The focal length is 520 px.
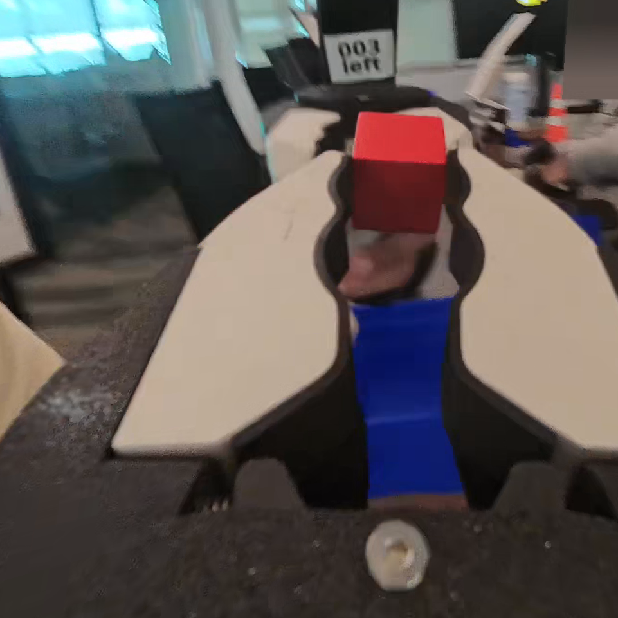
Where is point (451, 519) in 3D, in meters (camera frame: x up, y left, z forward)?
(-0.020, -0.015, 0.056)

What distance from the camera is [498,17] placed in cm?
314.8

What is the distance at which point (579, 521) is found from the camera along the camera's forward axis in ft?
0.17

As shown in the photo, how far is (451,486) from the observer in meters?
0.52

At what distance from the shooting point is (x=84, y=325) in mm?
2645

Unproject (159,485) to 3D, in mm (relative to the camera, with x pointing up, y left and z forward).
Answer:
(-18, 15, 68)

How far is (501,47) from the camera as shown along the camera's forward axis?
6.807 ft

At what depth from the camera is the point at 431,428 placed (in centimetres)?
48.2

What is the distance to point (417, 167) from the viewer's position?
126 millimetres

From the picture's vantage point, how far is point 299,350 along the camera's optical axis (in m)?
0.08

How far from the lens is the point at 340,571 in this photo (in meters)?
0.06
